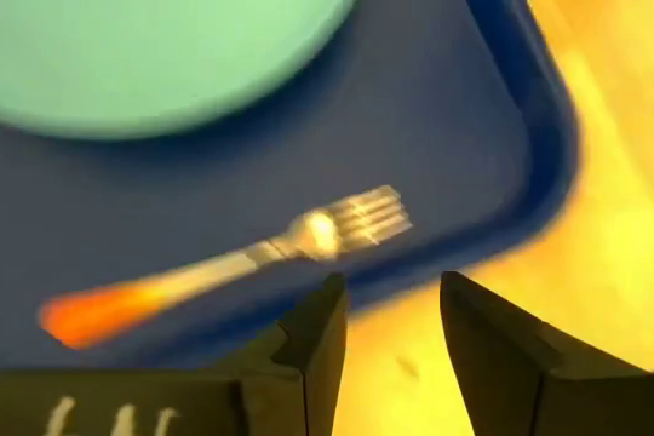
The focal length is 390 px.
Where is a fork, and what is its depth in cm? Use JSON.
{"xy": [225, 260], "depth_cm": 19.6}
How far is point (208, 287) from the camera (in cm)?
19.3
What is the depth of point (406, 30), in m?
0.23
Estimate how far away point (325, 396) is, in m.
0.07
